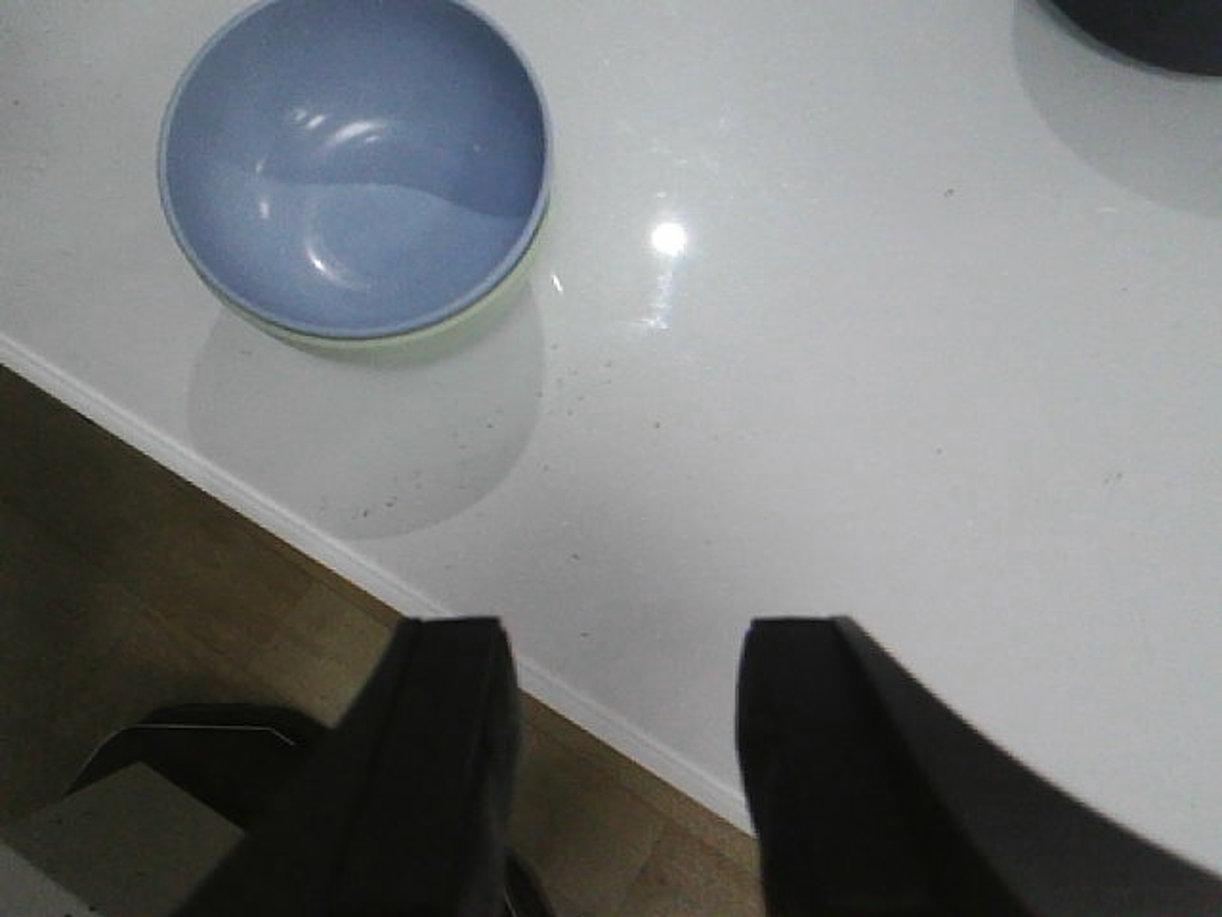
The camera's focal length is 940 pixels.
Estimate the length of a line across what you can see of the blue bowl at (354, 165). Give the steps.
Real span ≈ 13.0 cm
Edge pixels: (159, 172), (545, 172)
Apparent span = 545 − 159 = 386 px
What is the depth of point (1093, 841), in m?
0.070
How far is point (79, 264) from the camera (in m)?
0.391
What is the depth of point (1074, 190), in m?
0.411
